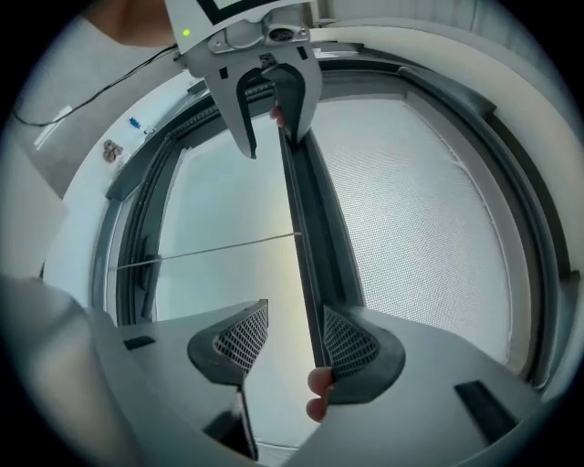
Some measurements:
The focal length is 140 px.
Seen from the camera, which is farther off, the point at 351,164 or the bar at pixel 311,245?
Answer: the point at 351,164
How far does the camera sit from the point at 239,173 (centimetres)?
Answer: approx. 26.1 cm
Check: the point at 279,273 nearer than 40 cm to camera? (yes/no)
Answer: yes
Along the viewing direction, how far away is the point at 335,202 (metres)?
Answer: approx. 0.121 m
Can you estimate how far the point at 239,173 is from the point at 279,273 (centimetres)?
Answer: approx. 21.7 cm
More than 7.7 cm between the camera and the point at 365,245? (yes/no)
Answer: yes
